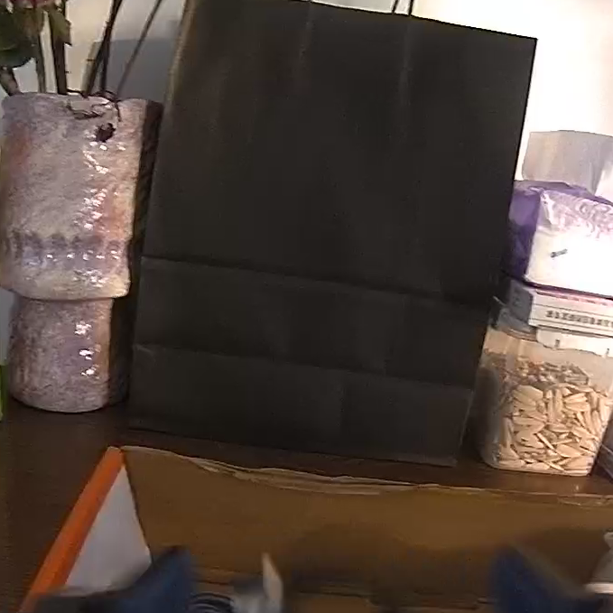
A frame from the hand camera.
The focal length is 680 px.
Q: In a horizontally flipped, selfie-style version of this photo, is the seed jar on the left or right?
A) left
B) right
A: A)
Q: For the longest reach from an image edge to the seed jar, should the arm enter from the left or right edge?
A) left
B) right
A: A)
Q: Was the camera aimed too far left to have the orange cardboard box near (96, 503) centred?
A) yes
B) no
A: B)
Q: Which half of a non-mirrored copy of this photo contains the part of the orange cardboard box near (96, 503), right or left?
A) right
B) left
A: B)
